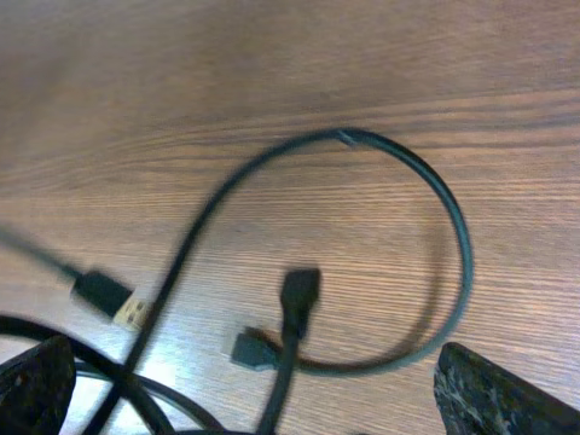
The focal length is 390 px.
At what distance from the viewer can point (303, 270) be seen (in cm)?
26.1

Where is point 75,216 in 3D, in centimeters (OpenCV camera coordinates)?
(-21.3, 0.0, 37.2)

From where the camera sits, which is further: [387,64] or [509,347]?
[387,64]

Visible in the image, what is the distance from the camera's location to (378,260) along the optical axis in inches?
9.48

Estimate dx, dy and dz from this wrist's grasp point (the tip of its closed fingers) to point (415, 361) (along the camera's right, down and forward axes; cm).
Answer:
(7.8, 4.7, 13.3)

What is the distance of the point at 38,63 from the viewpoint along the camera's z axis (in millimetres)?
426

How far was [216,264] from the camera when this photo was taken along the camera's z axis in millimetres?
292

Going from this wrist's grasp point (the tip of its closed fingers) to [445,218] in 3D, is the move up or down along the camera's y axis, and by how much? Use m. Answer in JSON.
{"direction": "up", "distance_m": 0.034}

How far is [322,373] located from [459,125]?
17.0 cm

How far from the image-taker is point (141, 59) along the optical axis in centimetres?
34.8

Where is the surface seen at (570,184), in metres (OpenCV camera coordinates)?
(0.138, -0.016, 0.203)

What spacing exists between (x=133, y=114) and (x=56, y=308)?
20.9 centimetres

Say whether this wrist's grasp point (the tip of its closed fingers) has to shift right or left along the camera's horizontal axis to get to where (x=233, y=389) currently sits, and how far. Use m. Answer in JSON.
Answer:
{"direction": "left", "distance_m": 0.033}

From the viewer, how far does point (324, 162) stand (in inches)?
10.28

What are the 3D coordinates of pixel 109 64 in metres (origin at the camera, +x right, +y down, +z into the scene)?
(-0.177, -0.150, 0.369)

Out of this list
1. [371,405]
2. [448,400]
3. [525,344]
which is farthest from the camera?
[371,405]

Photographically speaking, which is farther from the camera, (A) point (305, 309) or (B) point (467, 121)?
(A) point (305, 309)

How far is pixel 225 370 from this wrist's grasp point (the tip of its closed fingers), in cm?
20.6

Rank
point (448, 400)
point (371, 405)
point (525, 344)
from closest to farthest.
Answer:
point (448, 400)
point (525, 344)
point (371, 405)

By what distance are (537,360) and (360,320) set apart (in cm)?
8.9

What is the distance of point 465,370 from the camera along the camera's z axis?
0.08 meters

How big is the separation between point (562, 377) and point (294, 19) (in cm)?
26.6

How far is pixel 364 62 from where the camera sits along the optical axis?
25.5 centimetres

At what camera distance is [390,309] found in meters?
0.23

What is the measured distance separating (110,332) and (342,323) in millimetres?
215

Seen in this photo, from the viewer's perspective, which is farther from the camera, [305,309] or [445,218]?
[305,309]

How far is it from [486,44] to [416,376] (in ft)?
0.62
